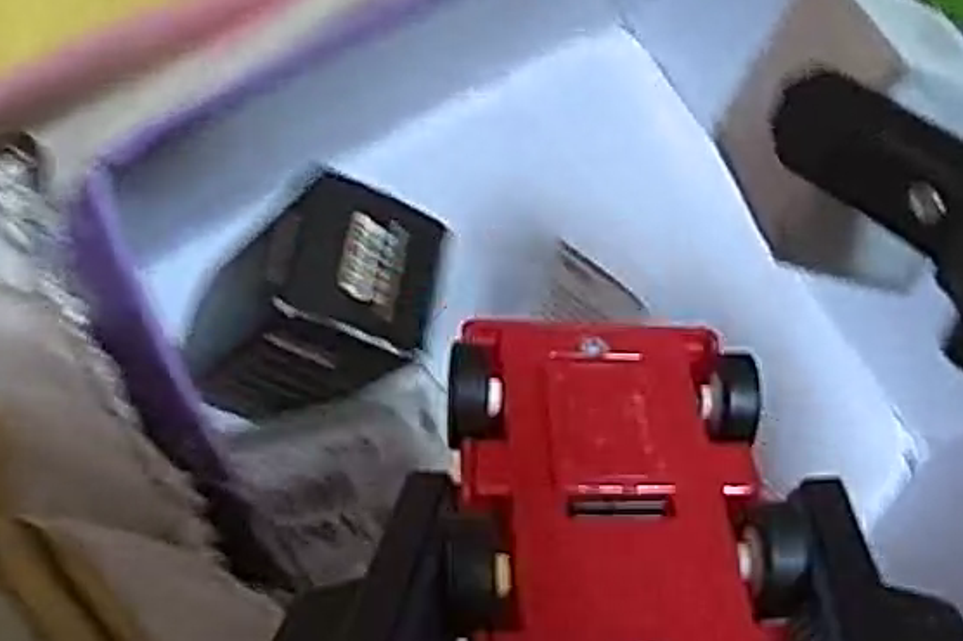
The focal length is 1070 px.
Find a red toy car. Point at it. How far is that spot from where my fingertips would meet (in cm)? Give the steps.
Where the fingertips would meet: pixel (624, 514), depth ≈ 13.1 cm
Red toy car: pixel (610, 532), depth ≈ 11.0 cm
Forward = object depth - fingertip depth = 11.0 - 13.1 = -2.1 cm
Right of the fingertips ≈ -0.1 cm
Down from the fingertips ≈ -0.3 cm
Straight-line distance = √(forward² + right² + down²) = √((-2.1)² + (-0.1)² + (-0.3)²) = 2.1 cm
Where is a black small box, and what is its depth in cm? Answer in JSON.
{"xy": [324, 298], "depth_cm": 23.4}
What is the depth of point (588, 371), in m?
0.13
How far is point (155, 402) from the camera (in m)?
0.17
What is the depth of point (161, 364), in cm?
17.4
